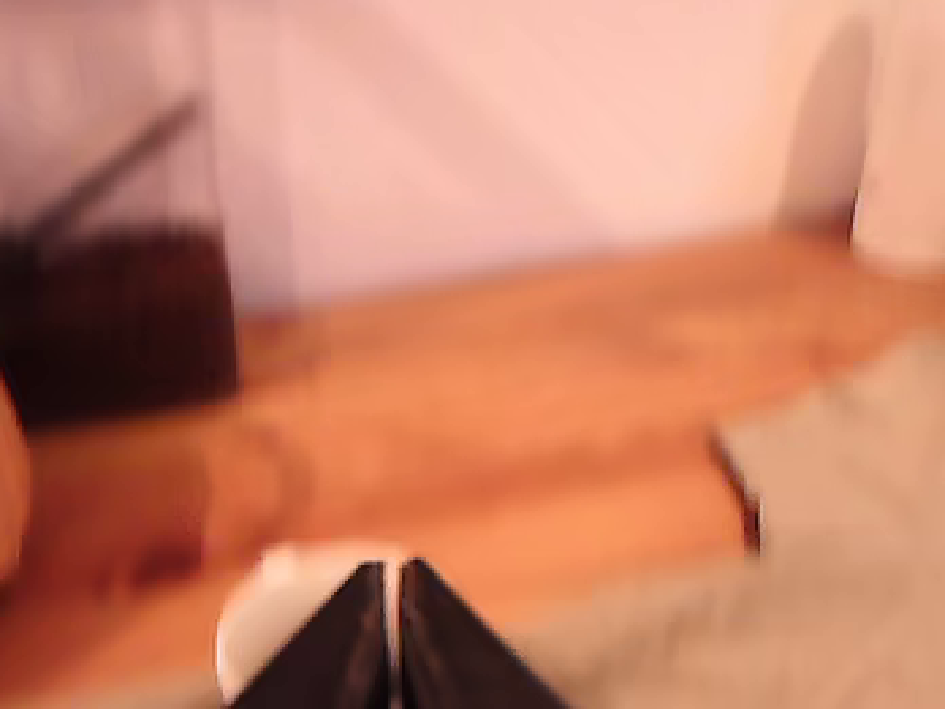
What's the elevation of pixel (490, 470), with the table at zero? around 0.0 centimetres
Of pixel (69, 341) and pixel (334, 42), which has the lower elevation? pixel (69, 341)
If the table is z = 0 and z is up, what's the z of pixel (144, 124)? around 13.1 centimetres
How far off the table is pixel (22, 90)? around 15.7 centimetres
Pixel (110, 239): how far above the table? around 7.4 centimetres
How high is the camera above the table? around 37.5 centimetres
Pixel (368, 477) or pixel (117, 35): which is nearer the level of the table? pixel (368, 477)
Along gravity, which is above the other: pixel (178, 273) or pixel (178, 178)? pixel (178, 178)
